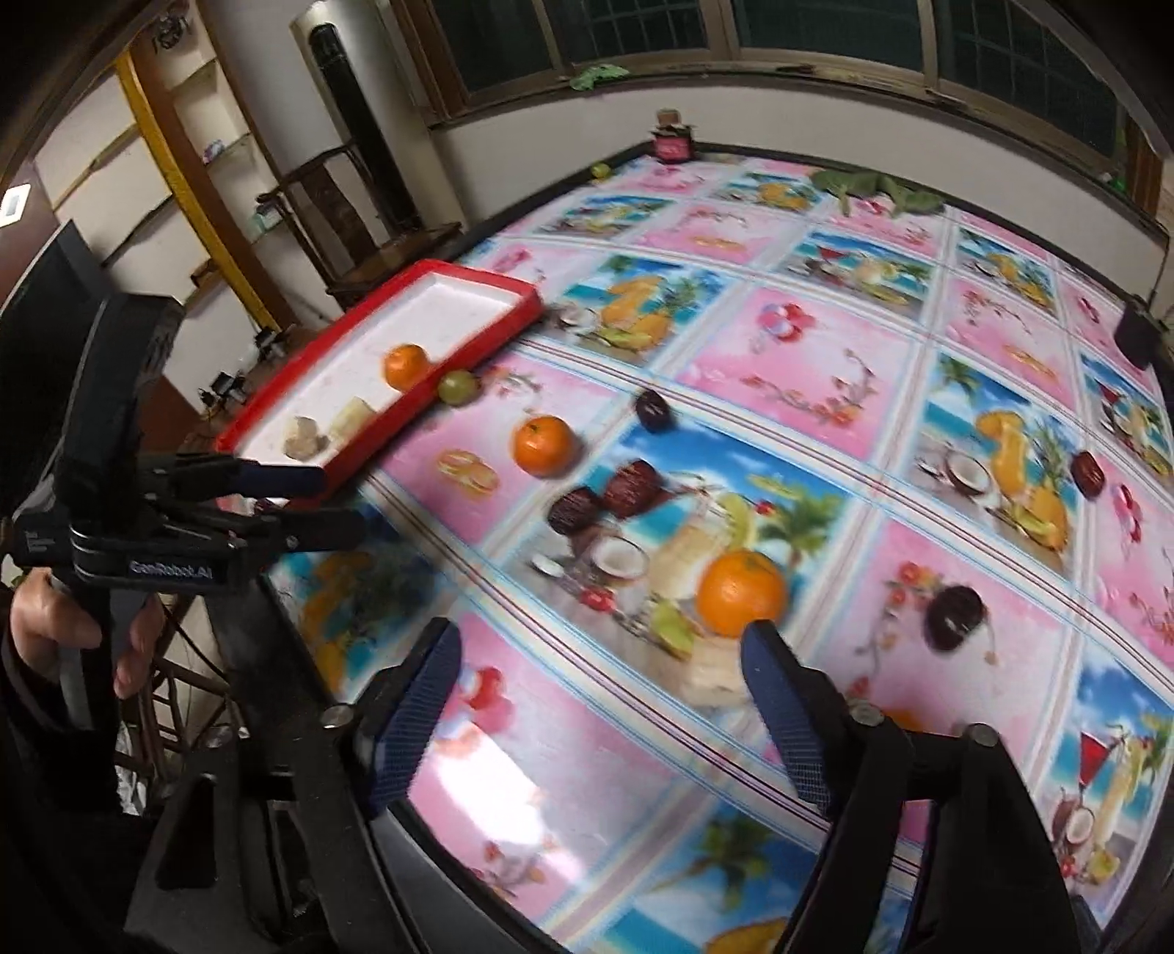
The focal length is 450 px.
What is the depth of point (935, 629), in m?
0.143
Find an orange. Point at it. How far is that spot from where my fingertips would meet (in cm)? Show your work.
Where the fingertips would meet: pixel (602, 629), depth ≈ 12.9 cm
Orange: pixel (743, 588), depth ≈ 16.0 cm
Ahead = object depth - fingertip depth = 16.0 - 12.9 = 3.1 cm
Right of the fingertips ≈ 5.2 cm
Down from the fingertips ≈ -0.6 cm
Total distance = √(ahead² + right² + down²) = √(3.1² + 5.2² + (-0.6)²) = 6.1 cm
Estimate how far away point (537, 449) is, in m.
0.229
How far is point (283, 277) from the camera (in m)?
1.498
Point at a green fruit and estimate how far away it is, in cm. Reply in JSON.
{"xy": [458, 389], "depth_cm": 28.7}
